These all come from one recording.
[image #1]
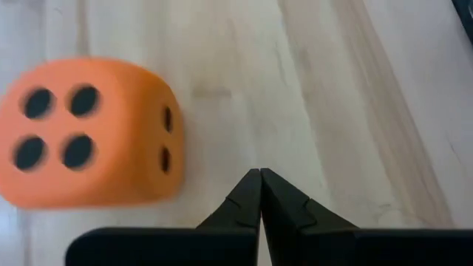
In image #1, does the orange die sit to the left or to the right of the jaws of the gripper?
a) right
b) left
b
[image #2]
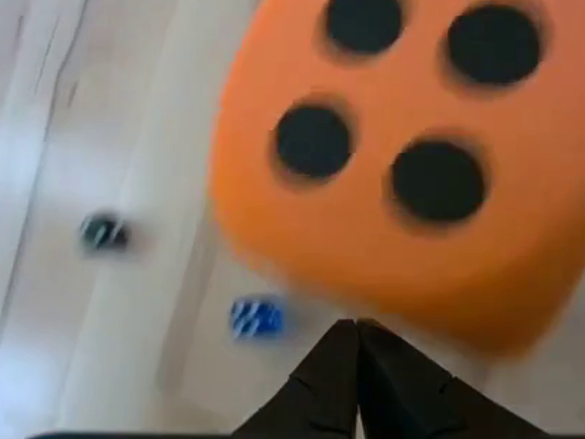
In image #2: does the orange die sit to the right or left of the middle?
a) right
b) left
a
